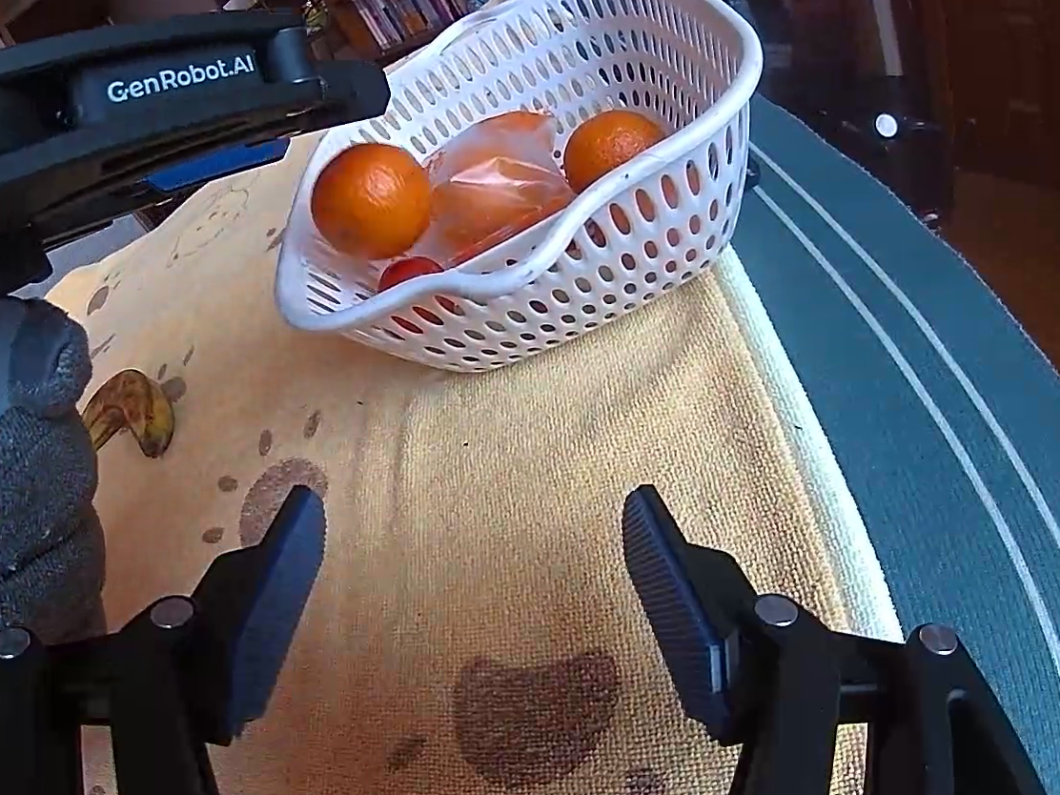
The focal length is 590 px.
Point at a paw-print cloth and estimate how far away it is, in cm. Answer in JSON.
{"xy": [472, 767], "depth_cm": 11.6}
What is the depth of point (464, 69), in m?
0.248
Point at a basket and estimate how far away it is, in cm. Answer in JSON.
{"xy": [636, 36], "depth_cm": 21.5}
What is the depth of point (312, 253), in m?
0.201
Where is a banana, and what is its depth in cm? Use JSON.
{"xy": [132, 401], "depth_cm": 28.7}
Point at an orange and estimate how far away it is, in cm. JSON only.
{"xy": [371, 199], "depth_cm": 17.1}
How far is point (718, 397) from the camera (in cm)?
15.4
